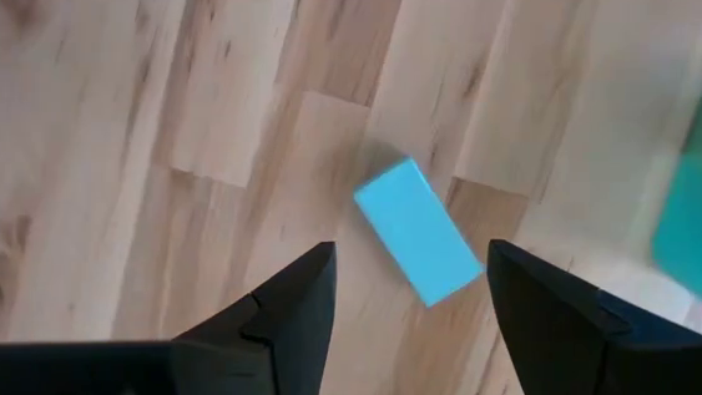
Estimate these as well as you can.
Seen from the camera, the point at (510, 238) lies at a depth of 7.5 in.
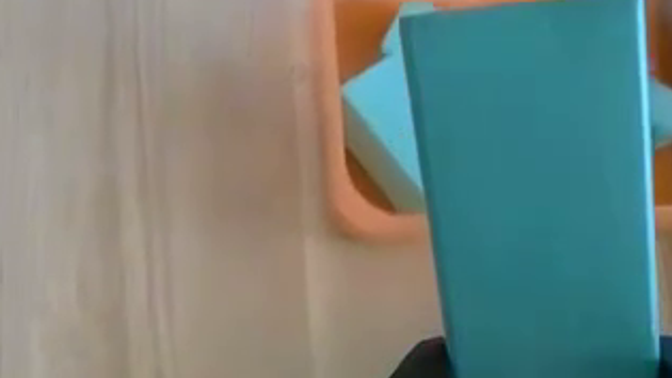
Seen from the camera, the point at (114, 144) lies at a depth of 10.9 in.
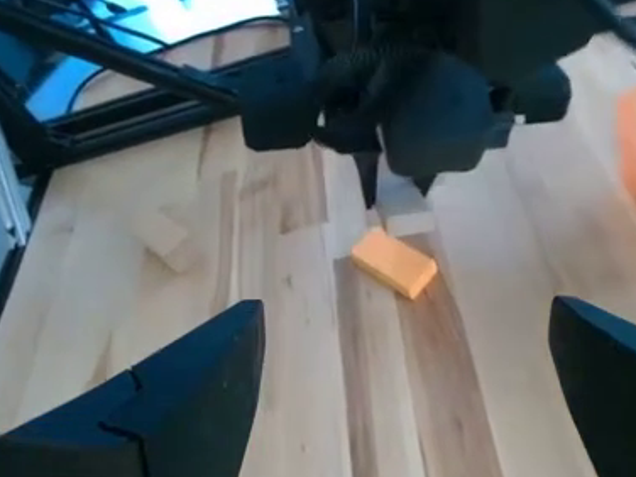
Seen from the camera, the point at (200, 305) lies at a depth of 18.1 in.
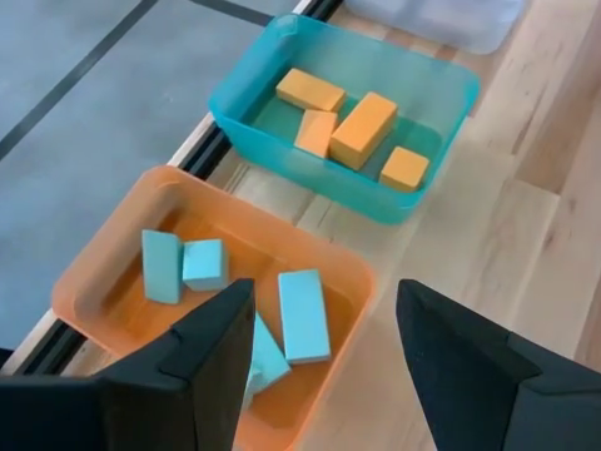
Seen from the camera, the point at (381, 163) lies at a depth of 14.1 in.
